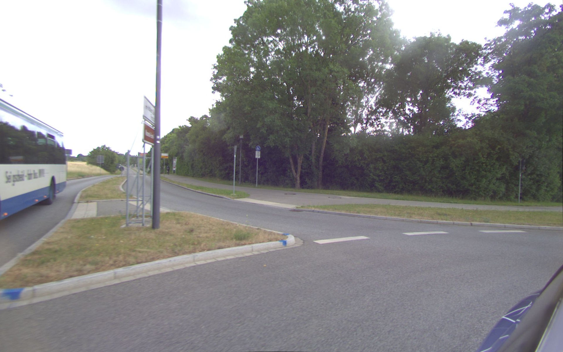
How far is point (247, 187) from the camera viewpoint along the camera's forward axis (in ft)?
71.9

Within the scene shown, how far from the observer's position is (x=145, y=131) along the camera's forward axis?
22.1 feet

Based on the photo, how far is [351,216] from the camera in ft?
33.9

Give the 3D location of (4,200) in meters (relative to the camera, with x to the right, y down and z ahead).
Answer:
(-5.99, 0.58, 6.39)

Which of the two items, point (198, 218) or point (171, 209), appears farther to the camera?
point (171, 209)

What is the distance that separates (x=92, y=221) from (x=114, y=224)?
70cm

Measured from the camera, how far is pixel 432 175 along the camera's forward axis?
18.5 meters

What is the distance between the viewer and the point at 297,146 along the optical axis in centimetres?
2178

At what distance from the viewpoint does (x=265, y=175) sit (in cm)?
2644

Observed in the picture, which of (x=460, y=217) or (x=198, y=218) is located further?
(x=460, y=217)

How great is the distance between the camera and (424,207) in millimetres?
13123

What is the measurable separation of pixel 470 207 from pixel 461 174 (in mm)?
5844

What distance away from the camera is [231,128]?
23497mm

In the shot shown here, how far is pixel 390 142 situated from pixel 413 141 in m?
1.95

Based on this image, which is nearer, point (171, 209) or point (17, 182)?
point (17, 182)

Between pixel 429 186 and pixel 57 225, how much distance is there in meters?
19.2

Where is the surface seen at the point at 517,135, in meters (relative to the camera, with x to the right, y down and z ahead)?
(14.43, -2.16, 17.54)

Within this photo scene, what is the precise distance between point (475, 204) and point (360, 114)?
13.9m

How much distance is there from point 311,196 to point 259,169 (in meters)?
12.0

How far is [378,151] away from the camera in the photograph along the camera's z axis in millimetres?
22590

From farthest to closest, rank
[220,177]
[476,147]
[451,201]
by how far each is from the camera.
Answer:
[220,177]
[476,147]
[451,201]

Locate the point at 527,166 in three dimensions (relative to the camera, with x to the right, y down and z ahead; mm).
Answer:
(15731, -358, 18307)

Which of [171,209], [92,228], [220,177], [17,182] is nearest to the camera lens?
[92,228]
